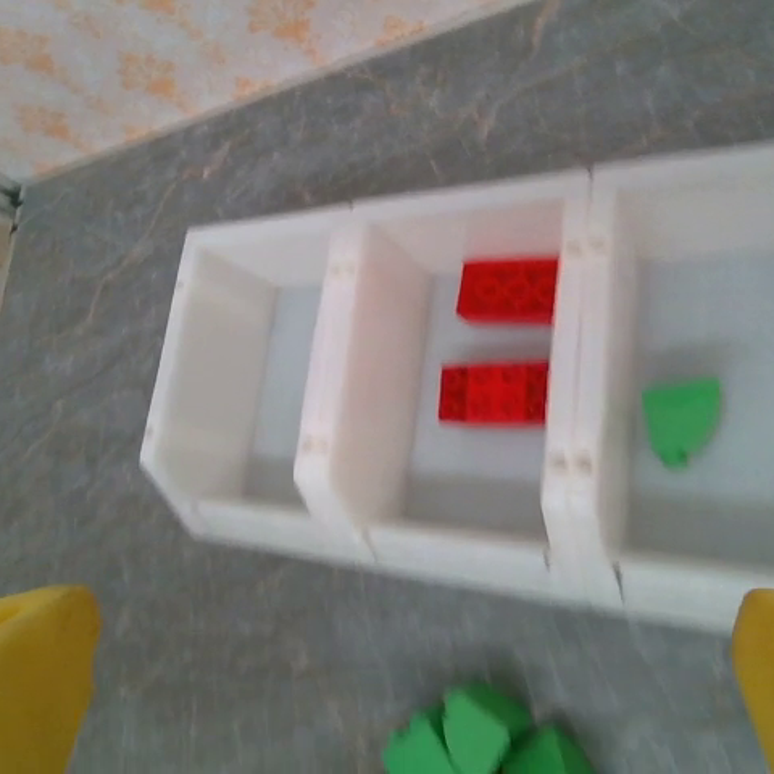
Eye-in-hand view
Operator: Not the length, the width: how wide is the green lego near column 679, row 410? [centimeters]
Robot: 2.8 cm
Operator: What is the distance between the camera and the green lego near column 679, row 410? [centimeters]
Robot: 26.7 cm
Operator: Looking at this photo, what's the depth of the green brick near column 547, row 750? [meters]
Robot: 0.276 m
